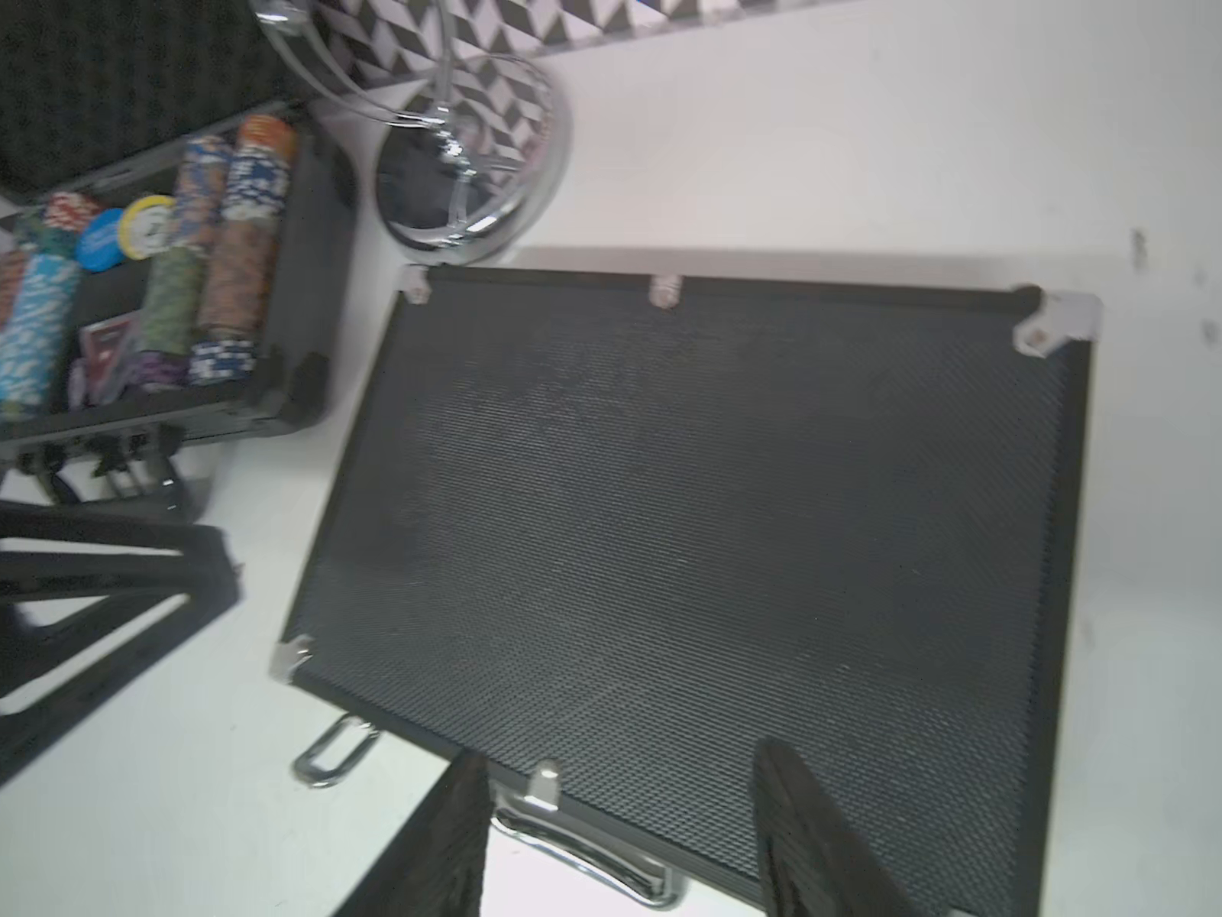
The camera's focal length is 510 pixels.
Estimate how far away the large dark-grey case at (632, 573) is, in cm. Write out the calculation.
Physical span ≈ 30.7 cm
Edges: (313, 549), (1067, 608)
Apparent span = √((1067 − 313)² + (608 − 549)²) = 756 px
Distance from the camera = focal length × physical span / apparent span = 510 × 30.7 / 756 = 20.7 cm
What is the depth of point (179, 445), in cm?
35.4
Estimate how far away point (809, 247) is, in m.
0.27
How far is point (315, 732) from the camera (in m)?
0.30
